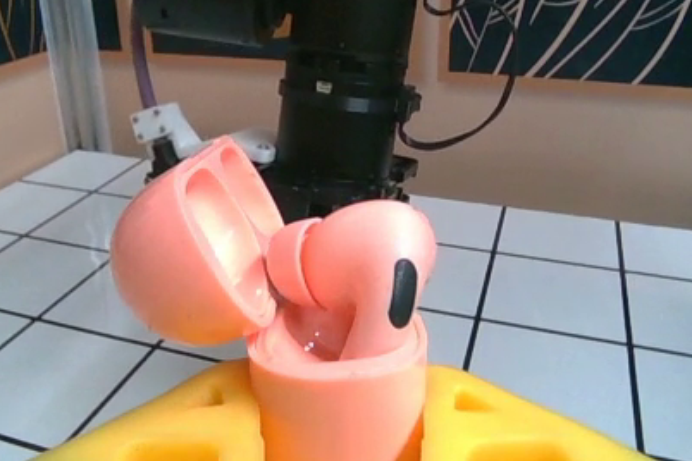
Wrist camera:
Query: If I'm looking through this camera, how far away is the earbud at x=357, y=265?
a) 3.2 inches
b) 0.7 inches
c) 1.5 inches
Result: a
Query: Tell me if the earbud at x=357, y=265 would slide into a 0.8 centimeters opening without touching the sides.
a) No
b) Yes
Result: a
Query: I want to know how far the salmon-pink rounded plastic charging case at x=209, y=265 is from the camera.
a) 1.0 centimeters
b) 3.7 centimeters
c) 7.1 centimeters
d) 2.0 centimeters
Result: c
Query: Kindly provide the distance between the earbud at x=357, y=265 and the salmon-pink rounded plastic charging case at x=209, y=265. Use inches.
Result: 0.8 inches.
